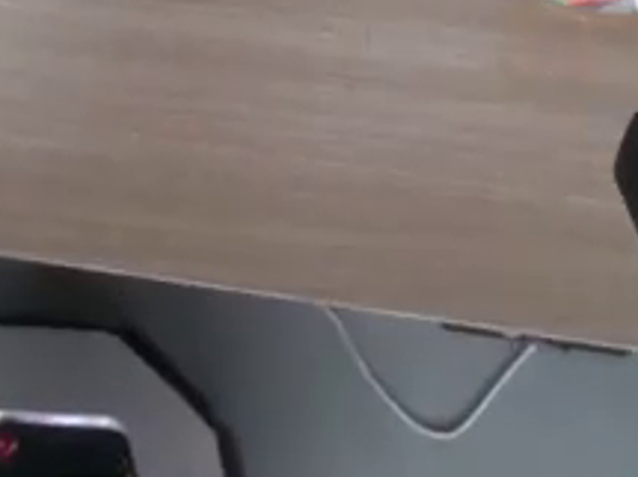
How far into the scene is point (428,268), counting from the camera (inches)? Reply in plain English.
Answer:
Point (428,268) lies at roughly 18.1 in from the camera.
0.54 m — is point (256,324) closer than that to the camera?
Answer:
No.
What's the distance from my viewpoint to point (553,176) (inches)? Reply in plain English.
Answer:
Point (553,176) appears at a camera distance of 18.2 in.
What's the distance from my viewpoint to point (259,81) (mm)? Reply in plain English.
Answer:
The camera is separated from point (259,81) by 461 mm.
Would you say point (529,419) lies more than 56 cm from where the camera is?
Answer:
Yes.
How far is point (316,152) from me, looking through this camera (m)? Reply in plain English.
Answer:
In this image, the depth of point (316,152) is roughly 0.460 m.
